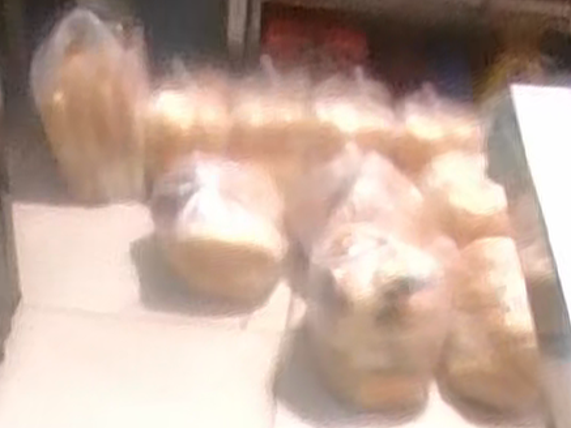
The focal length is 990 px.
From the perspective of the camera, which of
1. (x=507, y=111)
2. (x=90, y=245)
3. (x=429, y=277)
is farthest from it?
(x=90, y=245)

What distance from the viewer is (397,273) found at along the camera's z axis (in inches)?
54.36

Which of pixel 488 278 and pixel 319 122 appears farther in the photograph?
pixel 319 122

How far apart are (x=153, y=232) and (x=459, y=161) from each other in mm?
550

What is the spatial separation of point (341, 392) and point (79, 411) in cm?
42.5

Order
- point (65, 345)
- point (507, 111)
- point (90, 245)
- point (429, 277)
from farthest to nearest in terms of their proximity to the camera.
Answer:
point (90, 245), point (65, 345), point (429, 277), point (507, 111)

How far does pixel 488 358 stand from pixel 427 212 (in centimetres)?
30.2

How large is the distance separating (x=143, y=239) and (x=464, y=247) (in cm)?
59.7

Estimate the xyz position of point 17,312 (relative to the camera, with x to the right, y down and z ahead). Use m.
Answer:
(-0.432, 0.159, 1.596)

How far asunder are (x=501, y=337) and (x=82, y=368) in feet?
2.215

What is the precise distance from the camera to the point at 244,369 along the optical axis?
1.563 meters

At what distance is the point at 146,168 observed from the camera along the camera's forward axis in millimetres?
1884

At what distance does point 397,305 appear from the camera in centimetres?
139.4

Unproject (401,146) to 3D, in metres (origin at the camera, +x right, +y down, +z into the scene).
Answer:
(0.200, -0.116, 1.707)

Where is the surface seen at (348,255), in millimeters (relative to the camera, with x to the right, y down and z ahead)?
(90, 59, 1422)

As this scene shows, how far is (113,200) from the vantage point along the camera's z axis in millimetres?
1918

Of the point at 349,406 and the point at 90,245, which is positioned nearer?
the point at 349,406

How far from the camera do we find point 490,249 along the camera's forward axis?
59.19 inches

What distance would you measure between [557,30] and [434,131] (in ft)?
0.882

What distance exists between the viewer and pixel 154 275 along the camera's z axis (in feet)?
5.686

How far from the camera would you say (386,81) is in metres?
1.799

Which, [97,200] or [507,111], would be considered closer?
[507,111]

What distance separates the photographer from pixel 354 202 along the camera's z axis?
5.160 feet
